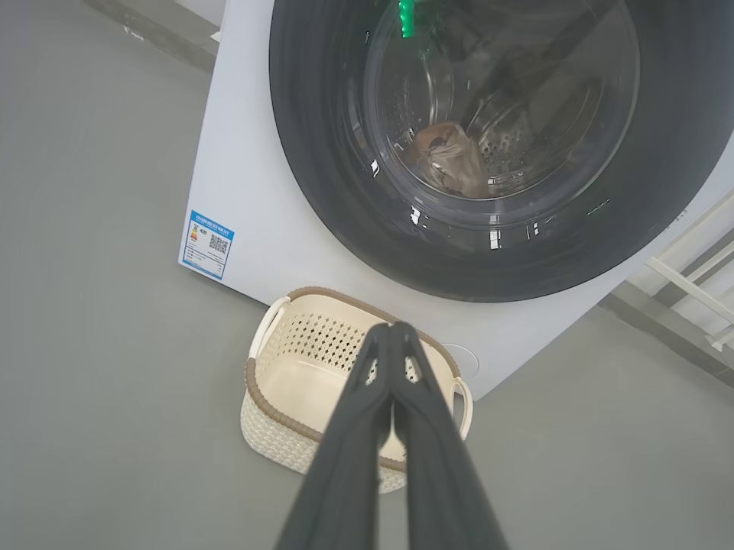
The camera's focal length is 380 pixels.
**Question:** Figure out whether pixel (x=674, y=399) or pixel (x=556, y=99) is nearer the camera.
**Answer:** Pixel (x=556, y=99) is closer.

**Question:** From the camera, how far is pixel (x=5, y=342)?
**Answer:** That's 453 mm.

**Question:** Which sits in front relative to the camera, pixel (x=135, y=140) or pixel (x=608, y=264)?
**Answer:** Pixel (x=608, y=264), by the look of it.

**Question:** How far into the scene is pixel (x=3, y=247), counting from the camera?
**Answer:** Pixel (x=3, y=247) sits about 532 mm away.

